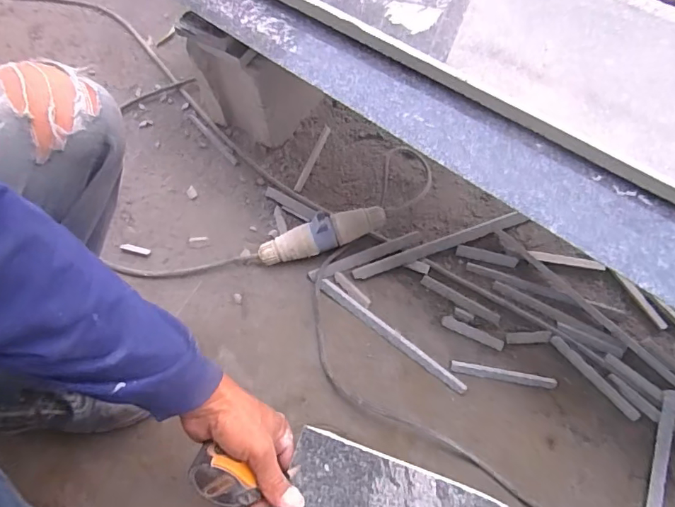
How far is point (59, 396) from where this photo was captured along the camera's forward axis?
60.1 cm

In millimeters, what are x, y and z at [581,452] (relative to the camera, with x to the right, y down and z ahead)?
(325, 265, 644)

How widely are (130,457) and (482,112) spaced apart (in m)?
0.635

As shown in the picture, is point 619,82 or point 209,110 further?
point 209,110

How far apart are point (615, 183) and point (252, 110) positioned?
0.504 m

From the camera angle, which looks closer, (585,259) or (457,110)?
(457,110)

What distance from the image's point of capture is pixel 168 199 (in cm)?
82.1

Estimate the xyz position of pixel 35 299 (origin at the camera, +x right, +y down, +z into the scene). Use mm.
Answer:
(-210, 32, 336)

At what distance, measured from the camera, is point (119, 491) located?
0.651 m

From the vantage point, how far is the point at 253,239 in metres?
0.787

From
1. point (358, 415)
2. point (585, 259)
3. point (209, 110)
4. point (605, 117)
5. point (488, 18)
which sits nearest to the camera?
point (605, 117)

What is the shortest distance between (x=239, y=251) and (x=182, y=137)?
262 mm

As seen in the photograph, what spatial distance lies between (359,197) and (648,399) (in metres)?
0.508

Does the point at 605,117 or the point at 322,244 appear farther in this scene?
the point at 322,244

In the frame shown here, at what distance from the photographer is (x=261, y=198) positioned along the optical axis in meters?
0.812

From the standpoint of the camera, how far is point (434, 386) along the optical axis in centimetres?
68.2

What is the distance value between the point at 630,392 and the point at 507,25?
52.0 cm

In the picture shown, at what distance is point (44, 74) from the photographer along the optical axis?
395mm

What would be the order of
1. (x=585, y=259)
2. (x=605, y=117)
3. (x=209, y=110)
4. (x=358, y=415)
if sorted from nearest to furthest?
(x=605, y=117)
(x=358, y=415)
(x=585, y=259)
(x=209, y=110)

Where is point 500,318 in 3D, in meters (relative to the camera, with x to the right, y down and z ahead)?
(0.245, 0.098, 0.727)

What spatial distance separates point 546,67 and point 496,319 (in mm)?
354

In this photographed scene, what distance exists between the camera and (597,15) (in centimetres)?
63.4

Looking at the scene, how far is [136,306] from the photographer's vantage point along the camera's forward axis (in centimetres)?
40.6
